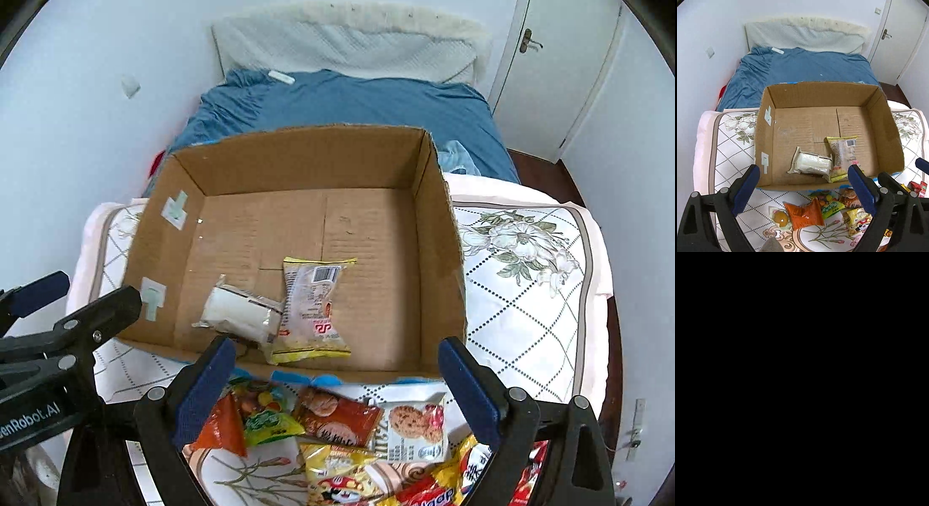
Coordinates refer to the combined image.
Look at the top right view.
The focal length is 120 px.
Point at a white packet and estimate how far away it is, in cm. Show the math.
Location: (812, 164)
Edges: (792, 159), (831, 168)
Apparent size = sqrt((831 - 792)^2 + (168 - 159)^2) = 40 px
Real size ≈ 10.2 cm
Depth = focal length * real size / apparent size = 120 * 10.2 / 40 = 30.6 cm
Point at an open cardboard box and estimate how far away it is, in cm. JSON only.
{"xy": [888, 126], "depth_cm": 26.3}
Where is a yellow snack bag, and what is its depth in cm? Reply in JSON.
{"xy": [857, 218], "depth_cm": 22.3}
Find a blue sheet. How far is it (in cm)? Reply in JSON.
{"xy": [802, 67], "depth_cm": 102.3}
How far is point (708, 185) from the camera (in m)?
0.256
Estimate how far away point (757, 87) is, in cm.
89.2
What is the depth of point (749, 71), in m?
0.937
